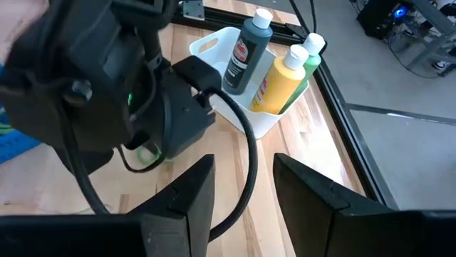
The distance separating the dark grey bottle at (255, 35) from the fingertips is 0.298 meters.
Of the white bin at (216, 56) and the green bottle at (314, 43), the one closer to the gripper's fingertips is the green bottle.
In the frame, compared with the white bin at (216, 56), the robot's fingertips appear lower.
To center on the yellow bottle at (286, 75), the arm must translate right.
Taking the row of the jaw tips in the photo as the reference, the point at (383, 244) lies below it.
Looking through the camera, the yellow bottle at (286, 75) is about 0.308 meters away.
